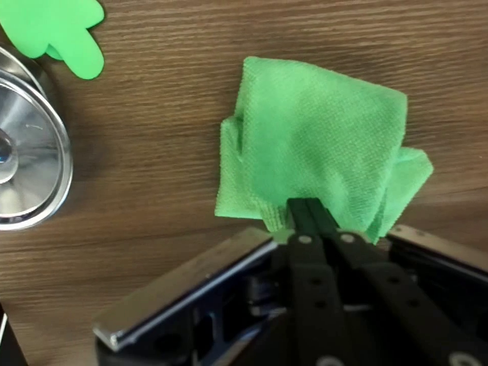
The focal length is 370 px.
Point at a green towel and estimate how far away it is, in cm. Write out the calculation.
Pixel: (312, 132)
Endpoints: (220, 127), (421, 185)
Size in the image = √((421 - 220)² + (185 - 127)²) = 209 px
Real size ≈ 12.3 cm
Depth = focal length × real size / size in the image = 370 × 12.3 / 209 = 21.8 cm
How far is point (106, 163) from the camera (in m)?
0.26
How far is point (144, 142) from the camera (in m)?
0.25
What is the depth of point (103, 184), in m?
0.27
